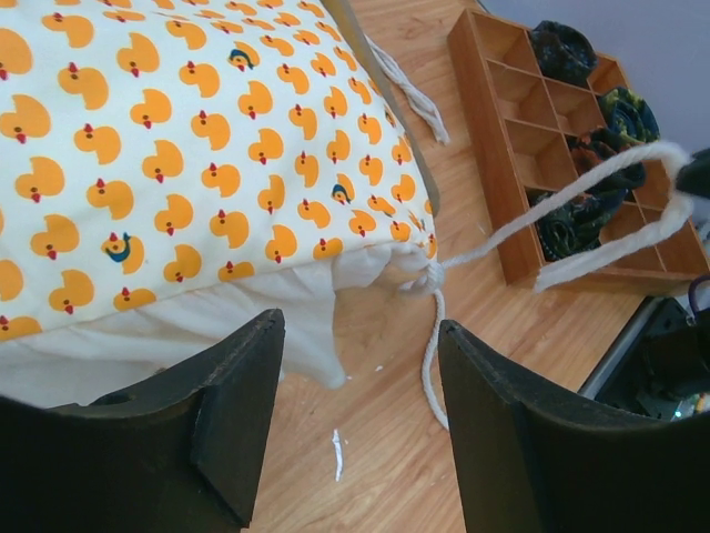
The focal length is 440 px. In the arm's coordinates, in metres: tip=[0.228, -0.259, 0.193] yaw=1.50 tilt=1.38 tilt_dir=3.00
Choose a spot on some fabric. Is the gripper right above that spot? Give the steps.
Fabric: at (203, 144)
Spot straight below the gripper: (304, 377)
Error right in the image ≈ -0.065 m
Error up in the image ≈ 0.076 m
Image right, in the arm's axes = (cos(yaw), sin(yaw)) = (cos(1.50), sin(1.50)) = (0.071, 0.997)
Image up, in the arm's axes = (-sin(yaw), cos(yaw)) = (-0.997, 0.071)
Move = error right · image right + error up · image up = -0.065 · (0.071, 0.997) + 0.076 · (-0.997, 0.071) = (-0.080, -0.059) m
New position = tip + move = (0.228, -0.259) + (-0.080, -0.059) = (0.148, -0.318) m
Distance to move = √((-0.080)² + (-0.059)²) = 0.099 m
Lined up (within 0.02 m)? 0.099 ≥ 0.02, so no
